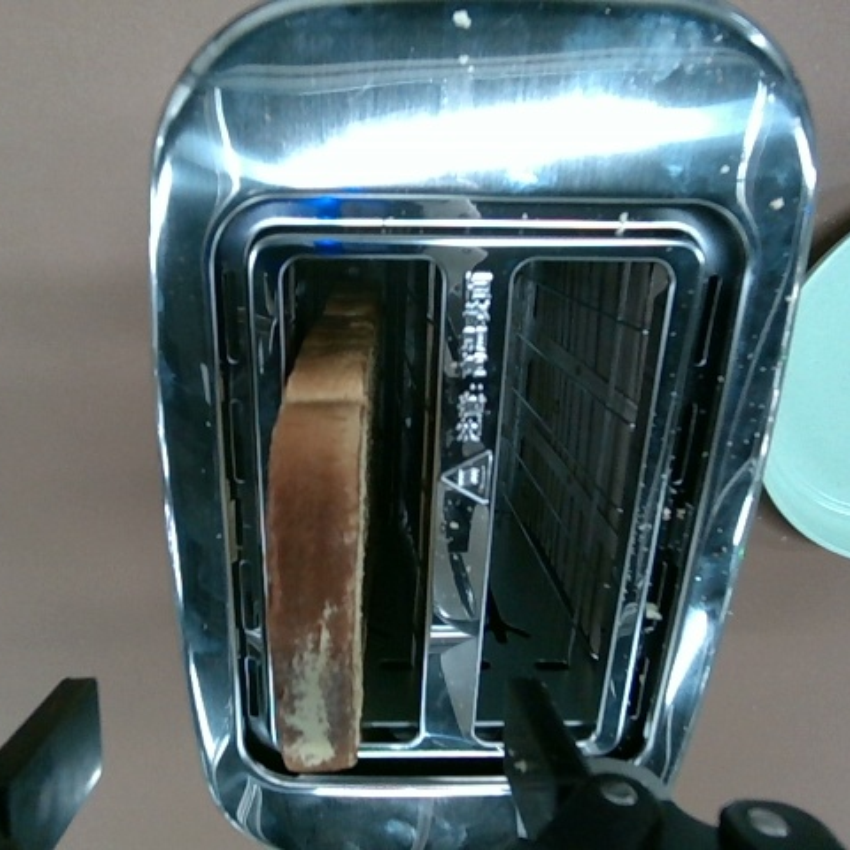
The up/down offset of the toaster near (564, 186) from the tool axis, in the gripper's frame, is 116 mm up.
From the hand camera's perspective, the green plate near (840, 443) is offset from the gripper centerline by 39 mm up.
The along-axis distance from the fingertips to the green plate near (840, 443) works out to 197 mm.
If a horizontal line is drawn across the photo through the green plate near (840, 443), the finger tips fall below it.
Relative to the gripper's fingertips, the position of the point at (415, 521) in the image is higher.
